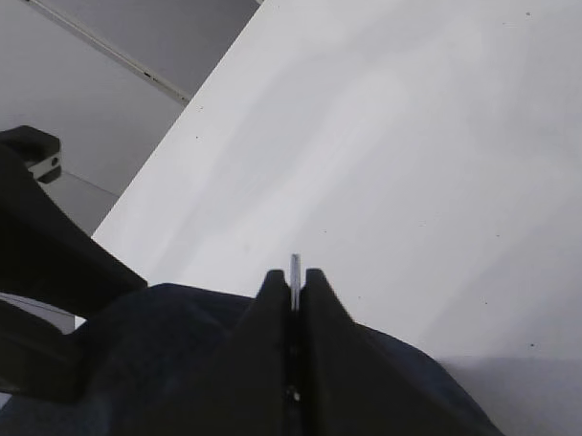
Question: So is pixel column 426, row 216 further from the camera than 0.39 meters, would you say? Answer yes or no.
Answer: No.

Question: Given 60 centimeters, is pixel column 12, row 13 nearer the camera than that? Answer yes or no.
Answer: No.

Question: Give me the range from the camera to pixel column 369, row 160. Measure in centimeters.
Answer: It's 37.4 centimeters away.

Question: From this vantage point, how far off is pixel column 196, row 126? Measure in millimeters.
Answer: Estimated at 669 millimeters.

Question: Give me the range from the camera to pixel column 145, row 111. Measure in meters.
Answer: Pixel column 145, row 111 sits about 1.481 meters away.

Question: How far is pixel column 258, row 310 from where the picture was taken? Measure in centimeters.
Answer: Approximately 9.5 centimeters.

